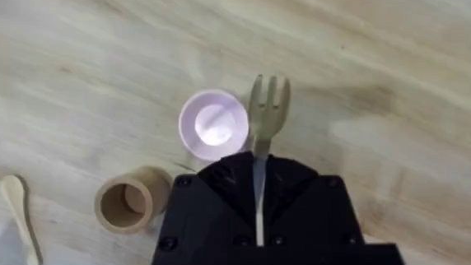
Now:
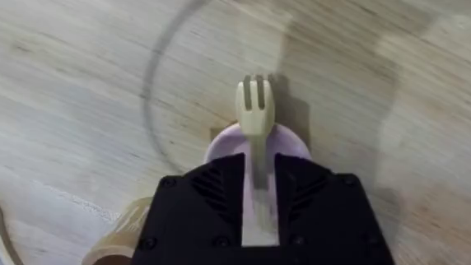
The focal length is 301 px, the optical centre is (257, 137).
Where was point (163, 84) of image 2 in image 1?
[154, 87]
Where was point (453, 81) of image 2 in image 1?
[322, 75]
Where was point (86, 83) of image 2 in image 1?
[104, 89]
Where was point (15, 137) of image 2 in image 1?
[49, 130]
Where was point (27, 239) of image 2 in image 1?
[43, 213]
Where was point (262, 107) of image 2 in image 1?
moved
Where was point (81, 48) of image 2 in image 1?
[103, 69]
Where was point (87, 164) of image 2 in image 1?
[99, 145]
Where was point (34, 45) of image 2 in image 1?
[74, 68]
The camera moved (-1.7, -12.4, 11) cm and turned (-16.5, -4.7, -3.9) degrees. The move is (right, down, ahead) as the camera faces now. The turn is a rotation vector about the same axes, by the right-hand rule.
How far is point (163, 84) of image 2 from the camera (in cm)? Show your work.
Match in image 1: (154, 87)
Lens distortion: small
Corrected for the turn = (154, 87) rotated by (16.5, 4.7, 3.9) degrees = (179, -14)
Parallax in y = -14 − 84 = -98 px
Pixels from centre = -14 − 137 = -151 px
Depth = (focal length × move down − pixels from centre × move ahead) / parallax = (301 × (-12.4) − (-151) × 11) / (-98) = (-3732.4 − (-1661)) / (-98) = -2071.4 / (-98) = 21.1 cm
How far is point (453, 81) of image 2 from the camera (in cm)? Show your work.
Match in image 1: (322, 75)
Lens distortion: small
Corrected for the turn = (322, 75) rotated by (16.5, 4.7, 3.9) degrees = (365, -20)
Parallax in y = -20 − 81 = -101 px
Pixels from centre = -20 − 137 = -157 px
Depth = (focal length × move down − pixels from centre × move ahead) / parallax = (301 × (-12.4) − (-157) × 11) / (-101) = (-3732.4 − (-1727)) / (-101) = -2005.4 / (-101) = 19.9 cm
